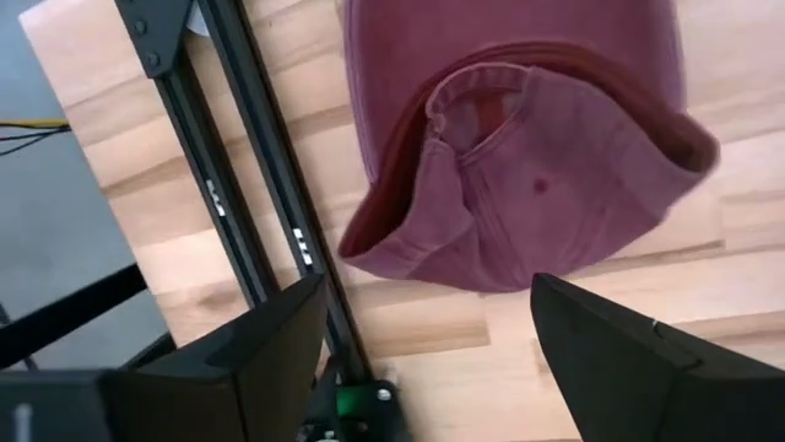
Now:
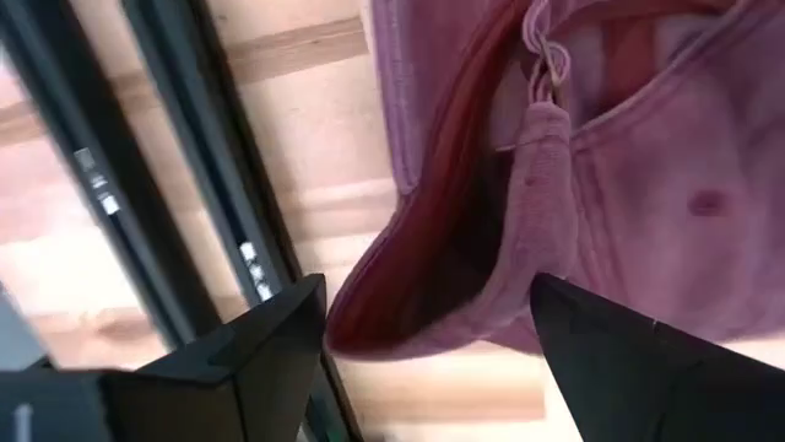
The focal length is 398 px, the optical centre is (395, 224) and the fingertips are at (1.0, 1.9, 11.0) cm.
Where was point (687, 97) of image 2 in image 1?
[521, 132]
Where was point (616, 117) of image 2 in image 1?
[487, 143]
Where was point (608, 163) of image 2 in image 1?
[487, 168]
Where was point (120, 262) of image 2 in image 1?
[225, 247]
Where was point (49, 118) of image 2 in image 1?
[192, 162]
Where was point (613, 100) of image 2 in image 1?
[485, 135]
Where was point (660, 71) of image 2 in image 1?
[506, 120]
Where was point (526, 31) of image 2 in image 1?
[427, 109]
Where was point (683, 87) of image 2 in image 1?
[518, 127]
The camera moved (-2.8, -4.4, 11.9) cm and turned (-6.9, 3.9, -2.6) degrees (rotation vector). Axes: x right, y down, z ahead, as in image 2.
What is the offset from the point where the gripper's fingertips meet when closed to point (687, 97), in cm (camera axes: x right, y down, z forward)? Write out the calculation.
In image 1: (521, 132)
Lens distortion: small
With the camera's turn undone = (521, 132) rotated by (6.9, -3.9, 2.6) degrees = (501, 88)
Parallax in x = 501 − 687 = -186 px
Pixels from centre = 501 − 395 = 106 px
Depth = (focal length × move right − pixels from centre × move ahead) ÷ parallax = (398 × (-2.8) − 106 × 11.9) ÷ (-186) = (-1114.4 − 1261.4) ÷ (-186) = -2375.8 ÷ (-186) = 12.8 cm
Right of the camera = (x − centre x) × depth ÷ focal length = (687 − 395) × 12.8 ÷ 398 = 9.4 cm
Down from the camera = (y − centre y) × depth ÷ focal length = (97 − 224) × 12.8 ÷ 398 = -4.1 cm
From the fingertips = (right, down, depth) − fingertips = (9.4, -4.1, 12.8) − (1.0, 1.9, 11.0) = (8.4, -6.0, 1.8) cm
Between the fingers? no
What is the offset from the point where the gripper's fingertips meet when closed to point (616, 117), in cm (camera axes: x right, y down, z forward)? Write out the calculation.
In image 1: (487, 143)
Lens distortion: small
With the camera's turn undone = (487, 143) rotated by (6.9, -3.9, 2.6) degrees = (466, 97)
Parallax in x = 466 − 616 = -150 px
Pixels from centre = 466 − 395 = 71 px
Depth = (focal length × move right − pixels from centre × move ahead) ÷ parallax = (398 × (-2.8) − 71 × 11.9) ÷ (-150) = (-1114.4 − 844.9) ÷ (-150) = -1959.3 ÷ (-150) = 13.1 cm
Right of the camera = (x − centre x) × depth ÷ focal length = (616 − 395) × 13.1 ÷ 398 = 7.3 cm
Down from the camera = (y − centre y) × depth ÷ focal length = (117 − 224) × 13.1 ÷ 398 = -3.5 cm
From the fingertips = (right, down, depth) − fingertips = (7.3, -3.5, 13.1) − (1.0, 1.9, 11.0) = (6.3, -5.4, 2.1) cm
Between the fingers? no
